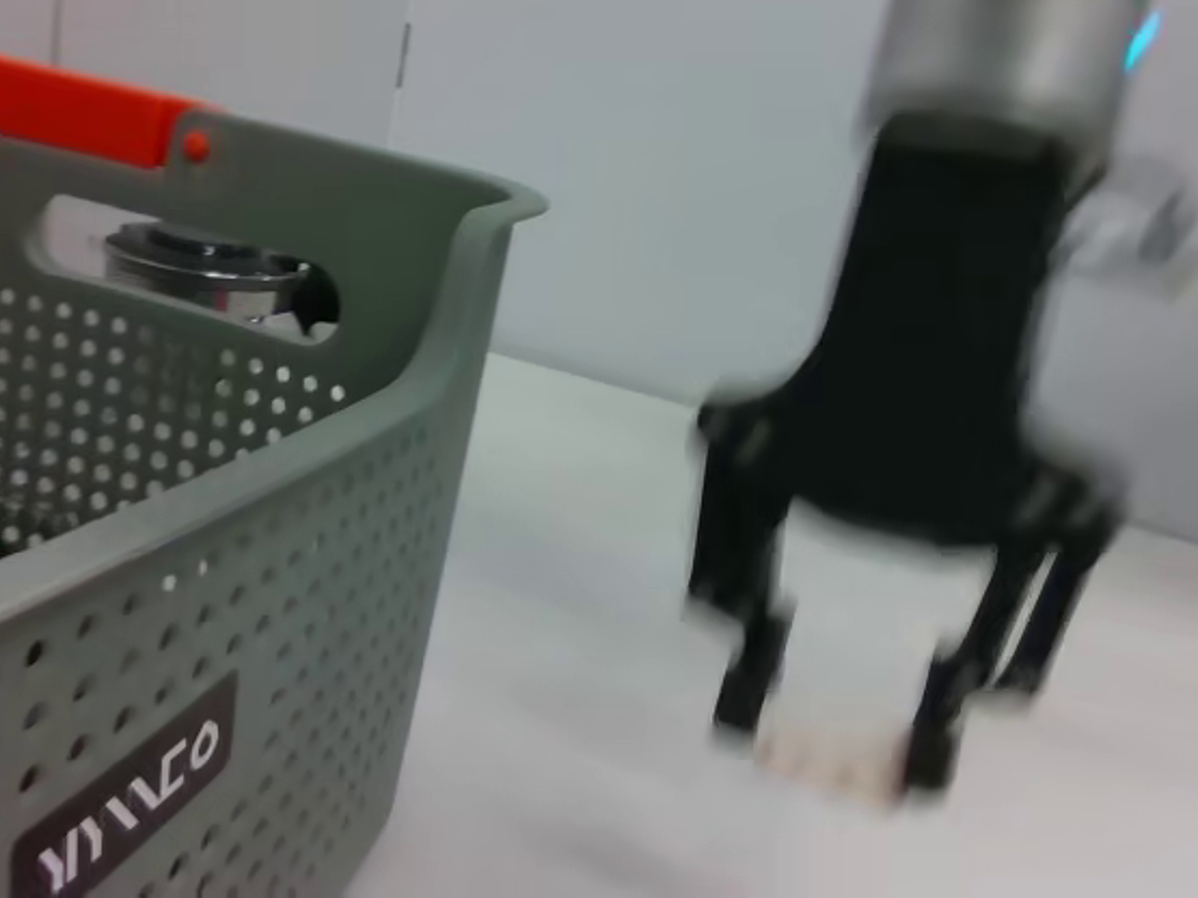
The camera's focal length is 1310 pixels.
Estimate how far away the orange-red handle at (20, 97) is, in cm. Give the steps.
True size: about 2.3 cm
Edges: (13, 137), (28, 63)
Apparent size = sqrt((28 - 13)^2 + (137 - 63)^2) = 76 px
Depth = focal length * true size / apparent size = 1310 * 2.3 / 76 = 39.6 cm
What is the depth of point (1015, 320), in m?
0.332
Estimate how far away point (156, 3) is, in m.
0.628
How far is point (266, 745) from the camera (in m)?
0.266
